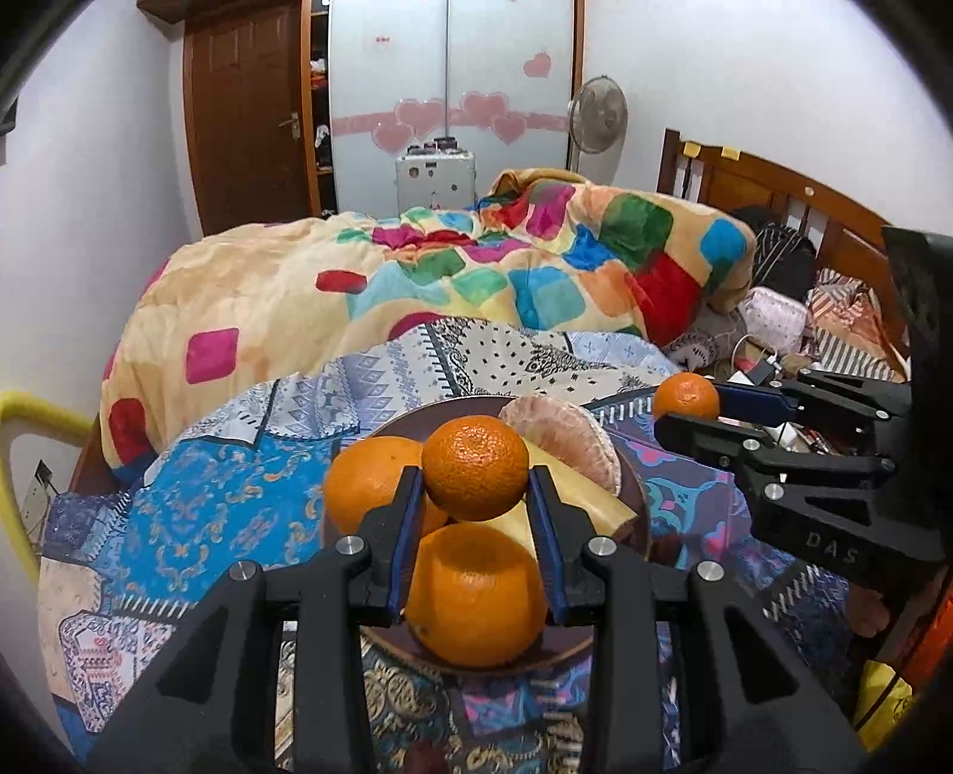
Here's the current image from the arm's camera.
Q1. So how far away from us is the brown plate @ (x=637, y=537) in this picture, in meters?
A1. It's 0.184 meters away.

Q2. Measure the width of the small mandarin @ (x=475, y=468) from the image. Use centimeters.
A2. Roughly 3.4 centimeters.

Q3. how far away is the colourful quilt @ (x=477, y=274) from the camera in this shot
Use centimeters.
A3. Its depth is about 57.2 centimeters.

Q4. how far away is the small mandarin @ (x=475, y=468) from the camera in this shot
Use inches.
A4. Approximately 4.3 inches.

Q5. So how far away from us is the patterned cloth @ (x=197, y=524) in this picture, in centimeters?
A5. The depth is 19.5 centimeters.

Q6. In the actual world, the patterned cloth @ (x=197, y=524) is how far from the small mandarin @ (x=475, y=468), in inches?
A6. They're about 9.3 inches apart.

